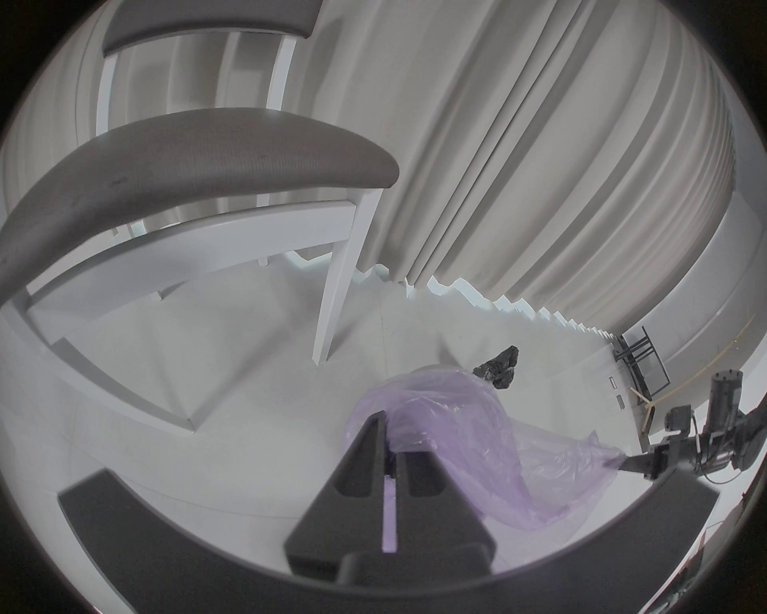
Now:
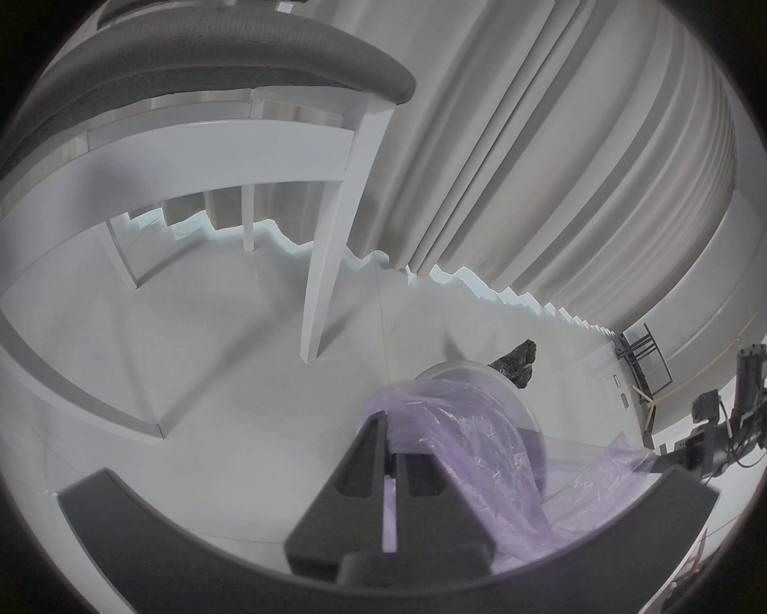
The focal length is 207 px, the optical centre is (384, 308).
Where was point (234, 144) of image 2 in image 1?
[275, 230]
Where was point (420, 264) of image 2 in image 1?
[418, 276]
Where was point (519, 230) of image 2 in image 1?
[511, 242]
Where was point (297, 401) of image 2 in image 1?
[309, 398]
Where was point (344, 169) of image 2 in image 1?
[349, 231]
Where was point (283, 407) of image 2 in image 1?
[298, 403]
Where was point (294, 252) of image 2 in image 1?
[303, 266]
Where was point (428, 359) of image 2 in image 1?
[423, 363]
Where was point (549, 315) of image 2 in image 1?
[544, 319]
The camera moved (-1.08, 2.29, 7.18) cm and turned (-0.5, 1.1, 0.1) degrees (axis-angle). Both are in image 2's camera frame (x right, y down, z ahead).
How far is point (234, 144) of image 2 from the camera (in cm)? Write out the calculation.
Same point in image 1: (275, 230)
Lens distortion: too large to triangulate
Depth by eye ≈ 7.7 cm
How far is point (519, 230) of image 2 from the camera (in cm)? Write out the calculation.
Same point in image 1: (511, 242)
Lens distortion: too large to triangulate
Depth by eye ≈ 64.7 cm
